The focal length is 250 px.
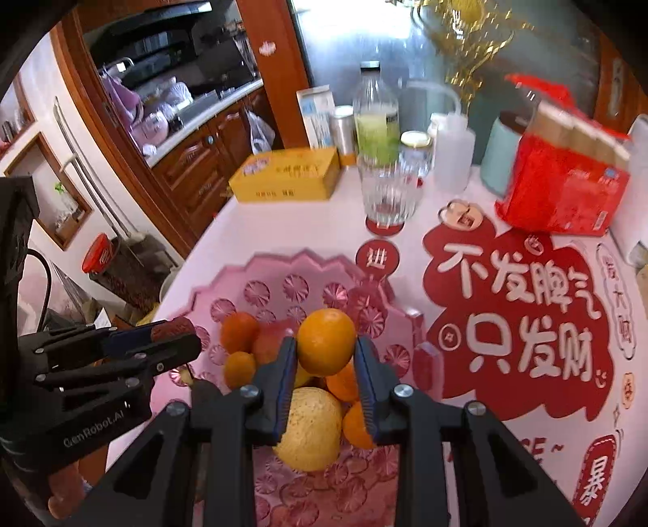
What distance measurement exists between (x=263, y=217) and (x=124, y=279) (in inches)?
39.85

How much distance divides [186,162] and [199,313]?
114.4 cm

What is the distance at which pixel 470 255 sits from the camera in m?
0.283

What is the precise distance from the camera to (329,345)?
0.361 ft

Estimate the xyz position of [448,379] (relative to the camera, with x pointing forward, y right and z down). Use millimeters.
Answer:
(211, 124, 100)

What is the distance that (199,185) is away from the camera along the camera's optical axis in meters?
1.149

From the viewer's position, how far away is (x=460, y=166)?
316mm

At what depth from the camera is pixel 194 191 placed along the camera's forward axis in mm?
1118

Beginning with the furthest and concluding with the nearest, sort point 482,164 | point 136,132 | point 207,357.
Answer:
point 136,132
point 482,164
point 207,357

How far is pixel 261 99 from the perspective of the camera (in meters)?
1.415

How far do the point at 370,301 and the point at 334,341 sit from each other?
0.111 m

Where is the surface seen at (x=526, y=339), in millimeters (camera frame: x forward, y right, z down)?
(208, 231, 69)

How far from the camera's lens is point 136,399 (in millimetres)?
70

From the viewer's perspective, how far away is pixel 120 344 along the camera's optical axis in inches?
4.61

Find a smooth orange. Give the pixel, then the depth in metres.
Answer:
(326, 341), 0.111 metres

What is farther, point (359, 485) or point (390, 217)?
point (390, 217)

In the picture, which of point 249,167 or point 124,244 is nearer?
point 249,167

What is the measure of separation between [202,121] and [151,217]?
0.601 m

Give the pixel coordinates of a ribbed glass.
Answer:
[389,195]
